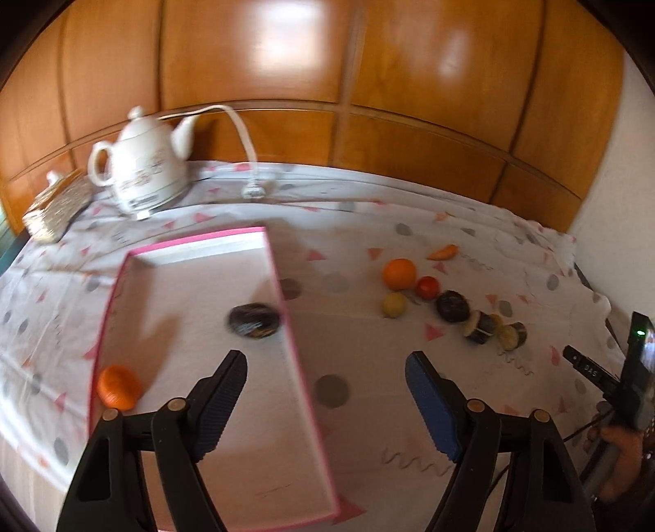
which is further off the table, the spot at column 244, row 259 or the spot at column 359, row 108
the spot at column 359, row 108
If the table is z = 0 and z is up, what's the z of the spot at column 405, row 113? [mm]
approximately 170 mm
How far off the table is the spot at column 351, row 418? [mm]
approximately 0 mm
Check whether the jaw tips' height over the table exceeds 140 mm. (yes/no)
no
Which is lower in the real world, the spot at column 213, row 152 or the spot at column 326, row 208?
the spot at column 326, row 208
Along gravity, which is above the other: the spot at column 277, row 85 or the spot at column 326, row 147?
the spot at column 277, row 85
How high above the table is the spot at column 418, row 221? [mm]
approximately 15 mm
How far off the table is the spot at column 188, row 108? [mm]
approximately 150 mm
